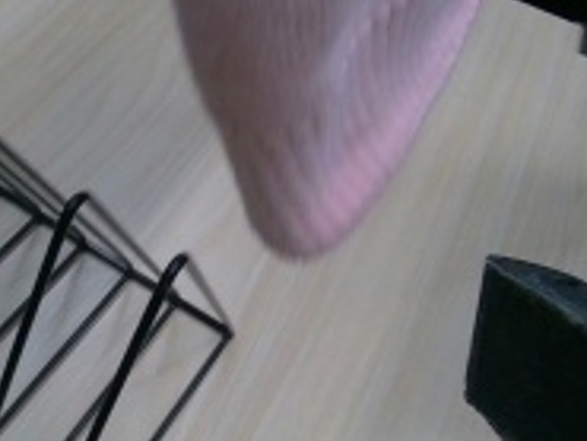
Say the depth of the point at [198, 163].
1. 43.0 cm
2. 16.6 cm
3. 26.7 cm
1

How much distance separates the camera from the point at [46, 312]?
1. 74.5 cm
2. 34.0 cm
2

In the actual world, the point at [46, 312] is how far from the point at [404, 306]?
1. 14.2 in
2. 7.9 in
2

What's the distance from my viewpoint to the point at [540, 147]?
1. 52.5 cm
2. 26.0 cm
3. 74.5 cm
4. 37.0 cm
1

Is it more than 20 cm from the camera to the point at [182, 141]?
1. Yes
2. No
1

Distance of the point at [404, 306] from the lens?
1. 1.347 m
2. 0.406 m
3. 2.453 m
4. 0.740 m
2

